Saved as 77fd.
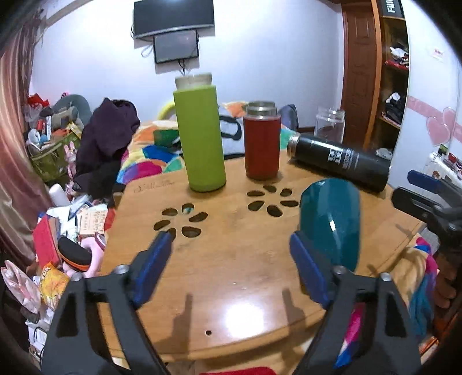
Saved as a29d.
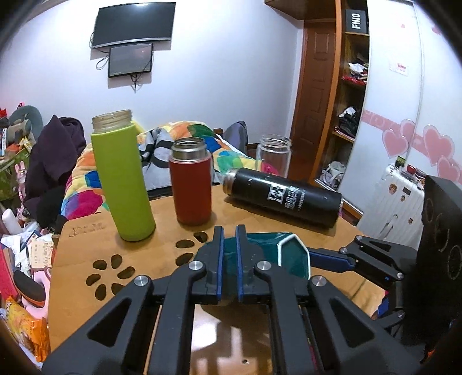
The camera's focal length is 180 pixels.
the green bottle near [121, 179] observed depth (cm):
18.6
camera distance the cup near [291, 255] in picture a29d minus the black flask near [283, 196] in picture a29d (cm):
-15.6
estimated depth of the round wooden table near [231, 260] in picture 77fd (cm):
17.9
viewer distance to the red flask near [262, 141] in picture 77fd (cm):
26.4
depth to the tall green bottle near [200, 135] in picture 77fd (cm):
23.9
